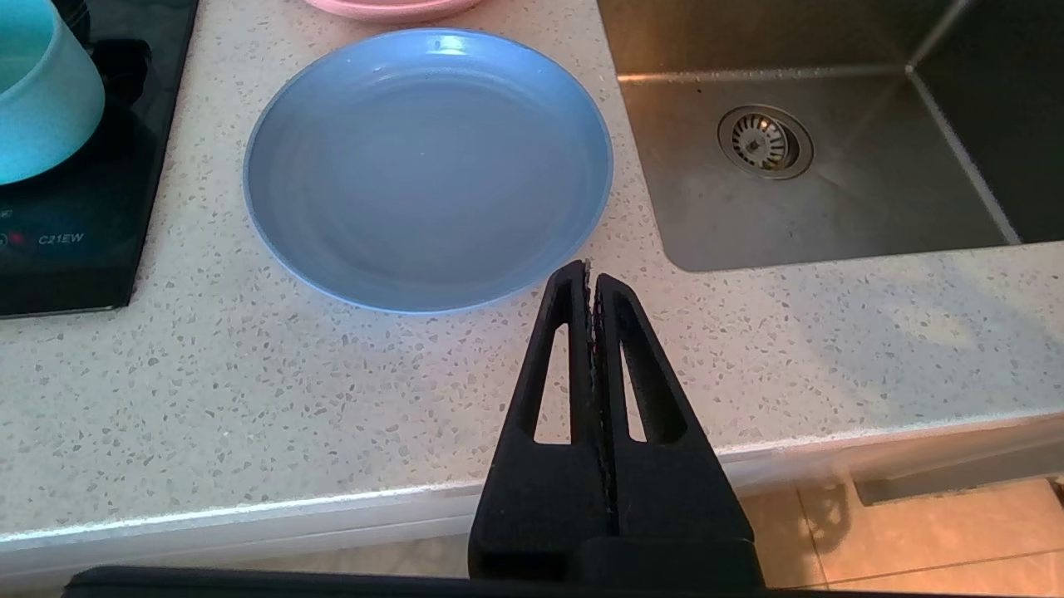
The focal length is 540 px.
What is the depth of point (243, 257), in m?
0.27
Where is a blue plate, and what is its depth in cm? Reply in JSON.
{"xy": [428, 165], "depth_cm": 31.0}
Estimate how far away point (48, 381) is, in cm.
23.9
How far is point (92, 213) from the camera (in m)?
0.27
